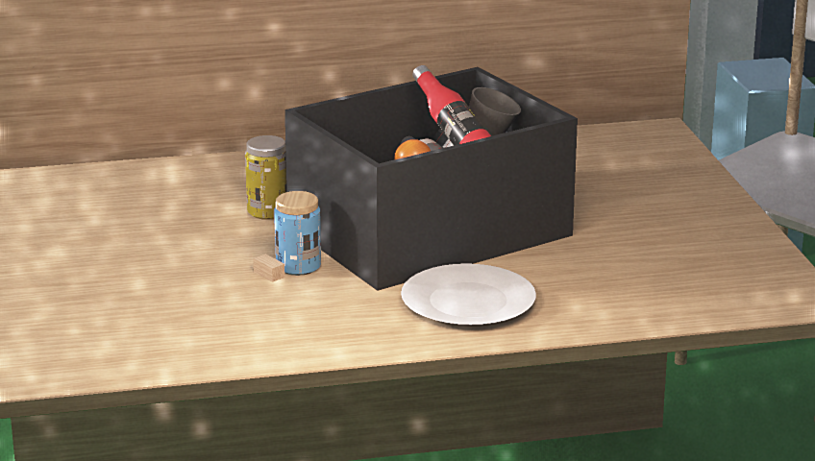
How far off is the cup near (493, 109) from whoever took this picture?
~334 cm

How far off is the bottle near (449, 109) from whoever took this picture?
~329 cm

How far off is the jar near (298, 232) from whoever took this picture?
~320 cm

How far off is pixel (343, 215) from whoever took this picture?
~323 cm

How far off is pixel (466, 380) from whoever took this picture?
~406 cm

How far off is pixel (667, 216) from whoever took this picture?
~346 cm

